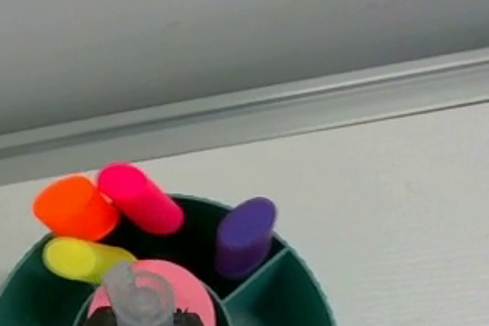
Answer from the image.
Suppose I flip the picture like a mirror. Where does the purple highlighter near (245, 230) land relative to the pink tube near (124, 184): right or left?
Left

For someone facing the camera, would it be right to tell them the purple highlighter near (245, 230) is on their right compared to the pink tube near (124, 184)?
No

